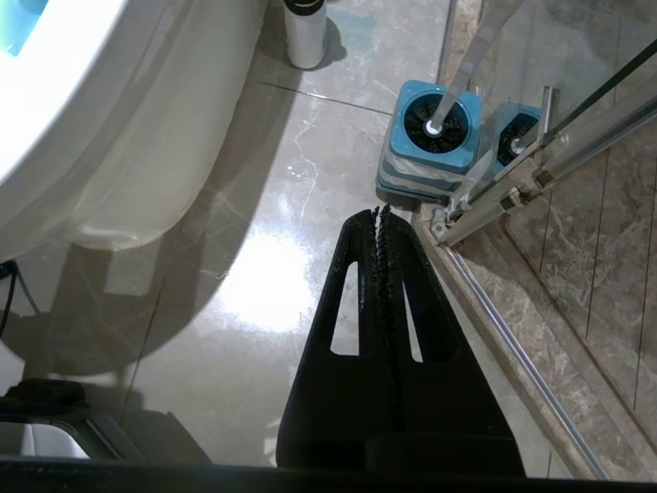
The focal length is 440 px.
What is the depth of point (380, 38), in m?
0.741
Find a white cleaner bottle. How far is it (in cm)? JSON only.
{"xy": [304, 28], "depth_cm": 61.7}
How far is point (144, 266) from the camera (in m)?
0.651
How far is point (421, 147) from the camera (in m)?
0.525
